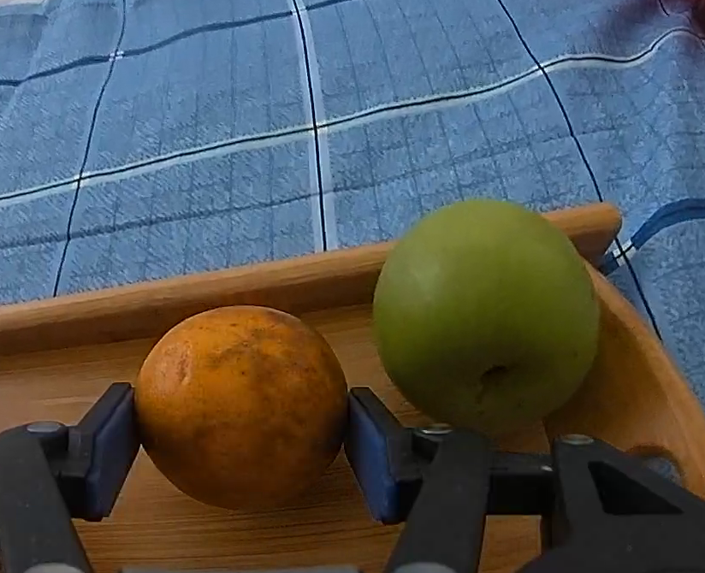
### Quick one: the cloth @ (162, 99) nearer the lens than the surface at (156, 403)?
no

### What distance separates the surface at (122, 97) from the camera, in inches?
11.7 in

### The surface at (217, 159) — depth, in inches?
10.4 in

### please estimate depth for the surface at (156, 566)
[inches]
6.3 in

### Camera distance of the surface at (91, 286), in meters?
0.234 m

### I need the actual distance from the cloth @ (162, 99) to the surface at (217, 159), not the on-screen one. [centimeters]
5.7 cm

